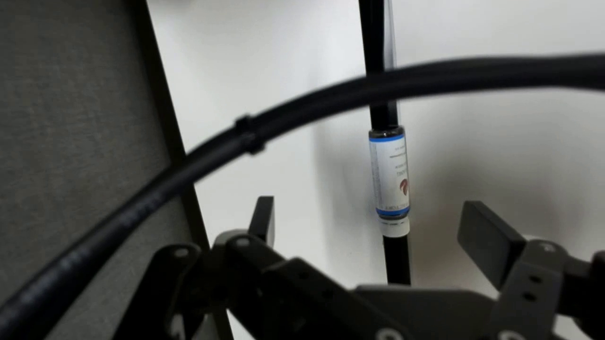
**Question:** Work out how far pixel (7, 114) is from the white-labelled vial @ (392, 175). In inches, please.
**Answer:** Roughly 9.5 inches in a straight line.

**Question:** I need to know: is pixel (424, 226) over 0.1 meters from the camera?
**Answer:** Yes.

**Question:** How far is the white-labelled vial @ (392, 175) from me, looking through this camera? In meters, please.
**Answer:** Roughly 0.246 meters from the viewpoint.

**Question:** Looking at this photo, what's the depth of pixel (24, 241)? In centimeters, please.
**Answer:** 20.3 centimeters, roughly.

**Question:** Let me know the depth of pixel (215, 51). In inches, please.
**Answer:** 10.5 inches from the camera.

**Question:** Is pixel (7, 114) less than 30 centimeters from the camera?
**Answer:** Yes.

